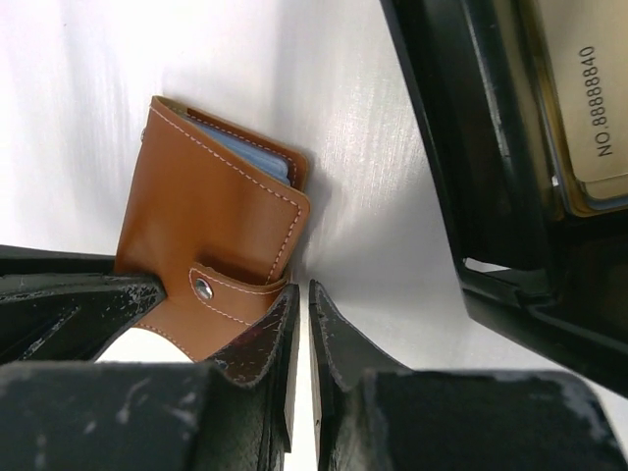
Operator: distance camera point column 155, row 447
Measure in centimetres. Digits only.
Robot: 2.9
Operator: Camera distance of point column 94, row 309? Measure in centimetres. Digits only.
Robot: 15.3
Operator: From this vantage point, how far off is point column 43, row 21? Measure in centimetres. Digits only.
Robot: 18.0
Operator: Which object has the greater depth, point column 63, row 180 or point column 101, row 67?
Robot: point column 63, row 180
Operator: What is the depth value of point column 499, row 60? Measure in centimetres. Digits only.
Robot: 6.8
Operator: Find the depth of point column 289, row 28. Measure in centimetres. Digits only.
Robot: 12.8
